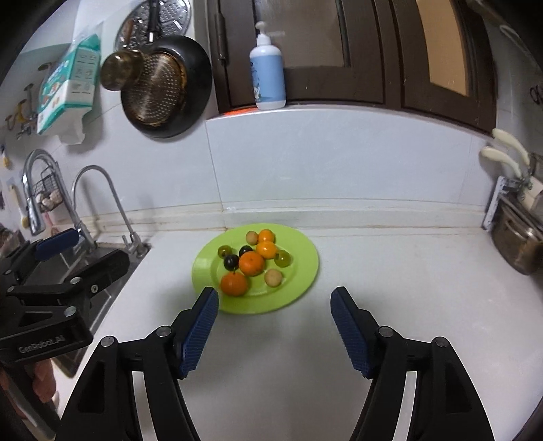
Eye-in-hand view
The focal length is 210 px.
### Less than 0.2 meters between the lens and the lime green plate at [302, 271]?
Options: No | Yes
No

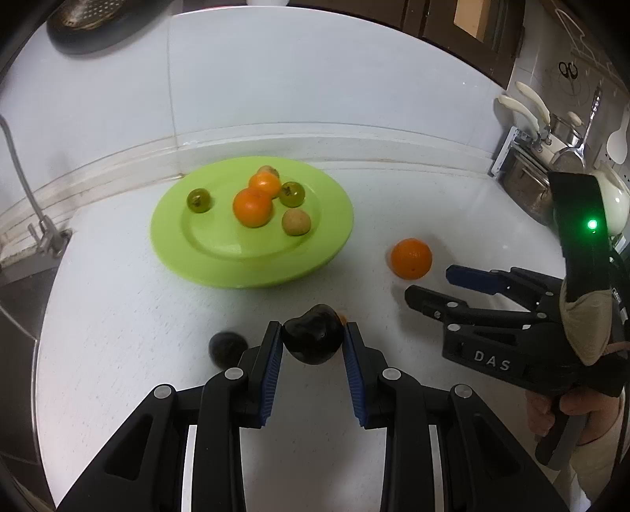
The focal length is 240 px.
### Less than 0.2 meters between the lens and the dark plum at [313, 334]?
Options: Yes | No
Yes

